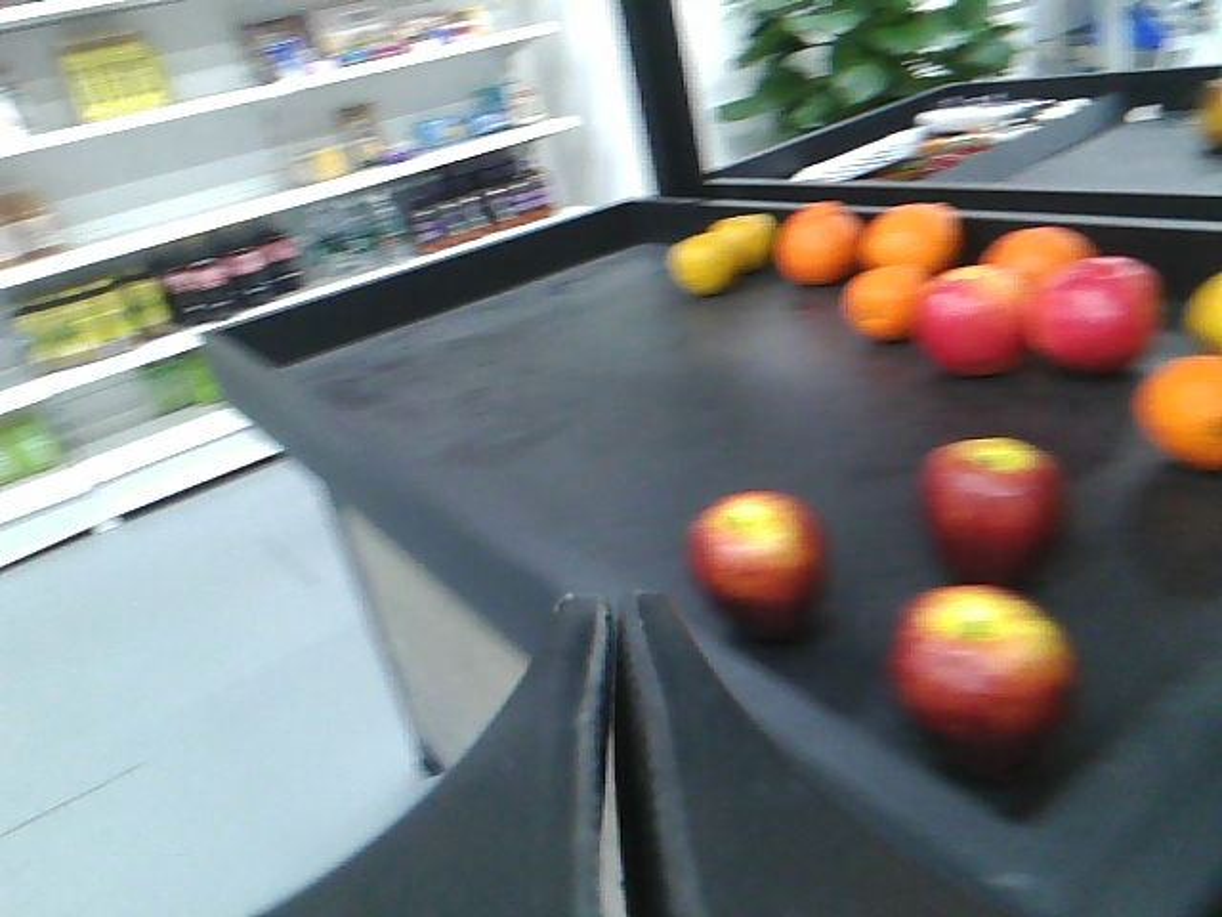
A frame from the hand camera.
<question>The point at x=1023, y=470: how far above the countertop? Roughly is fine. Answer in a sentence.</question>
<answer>Measured up from the countertop, the point at x=1023, y=470 is at 8 centimeters.</answer>
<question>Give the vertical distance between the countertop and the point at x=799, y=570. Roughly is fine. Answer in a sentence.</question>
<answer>Measured up from the countertop, the point at x=799, y=570 is at 6 centimeters.</answer>
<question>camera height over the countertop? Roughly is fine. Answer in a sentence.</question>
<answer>The camera is 37 centimeters above the countertop.</answer>
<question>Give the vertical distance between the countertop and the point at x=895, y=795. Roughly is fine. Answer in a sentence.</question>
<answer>The point at x=895, y=795 is 8 centimeters above the countertop.</answer>
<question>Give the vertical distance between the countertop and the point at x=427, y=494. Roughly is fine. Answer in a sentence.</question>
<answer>Relative to the countertop, the height of the point at x=427, y=494 is 7 centimeters.</answer>
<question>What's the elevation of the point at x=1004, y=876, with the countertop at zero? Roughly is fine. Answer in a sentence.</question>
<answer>The point at x=1004, y=876 is 8 centimeters above the countertop.</answer>
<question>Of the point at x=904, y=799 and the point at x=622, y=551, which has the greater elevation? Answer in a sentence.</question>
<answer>Of the point at x=904, y=799 and the point at x=622, y=551, the point at x=904, y=799 is higher.</answer>
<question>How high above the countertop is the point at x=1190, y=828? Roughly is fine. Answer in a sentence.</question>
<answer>Relative to the countertop, the height of the point at x=1190, y=828 is 8 centimeters.</answer>
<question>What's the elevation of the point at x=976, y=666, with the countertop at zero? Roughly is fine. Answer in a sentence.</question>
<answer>Measured up from the countertop, the point at x=976, y=666 is at 8 centimeters.</answer>
